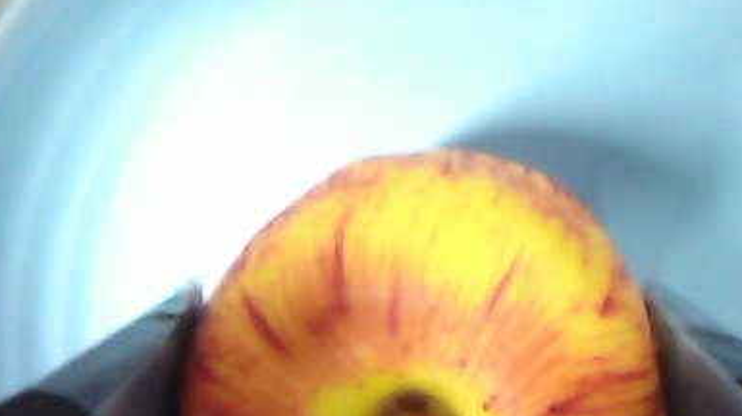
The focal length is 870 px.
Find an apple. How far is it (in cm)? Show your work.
Location: (423, 353)
Edge pixels: (184, 379), (658, 379)
Size in pixels = 658 − 184 = 474 px
Physical size ≈ 5.4 cm
Distance = focal length × physical size / size in pixels = 870 × 5.4 / 474 = 9.9 cm
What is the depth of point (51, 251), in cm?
17.3
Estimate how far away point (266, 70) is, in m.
0.172
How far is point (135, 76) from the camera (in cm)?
17.0
